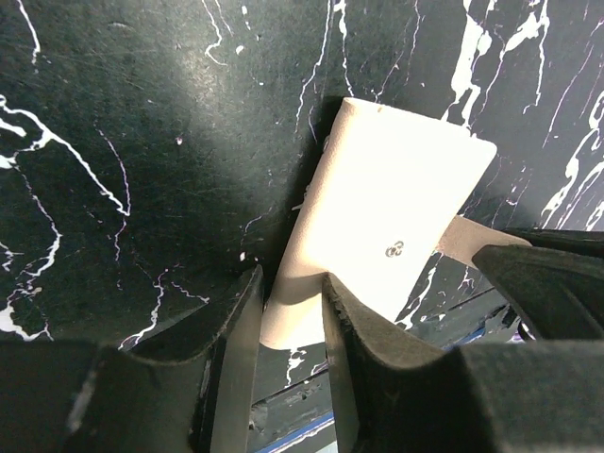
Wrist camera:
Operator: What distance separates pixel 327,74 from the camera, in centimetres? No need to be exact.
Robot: About 11 centimetres from the camera.
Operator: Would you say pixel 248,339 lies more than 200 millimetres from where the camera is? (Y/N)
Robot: N
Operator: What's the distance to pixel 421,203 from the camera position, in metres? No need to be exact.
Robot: Close to 0.14 metres.
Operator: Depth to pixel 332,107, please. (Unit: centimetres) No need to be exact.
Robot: It's roughly 12 centimetres from the lens.
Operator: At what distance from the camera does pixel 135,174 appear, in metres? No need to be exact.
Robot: About 0.10 metres from the camera.
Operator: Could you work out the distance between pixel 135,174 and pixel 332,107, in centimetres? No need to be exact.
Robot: That's roughly 7 centimetres.
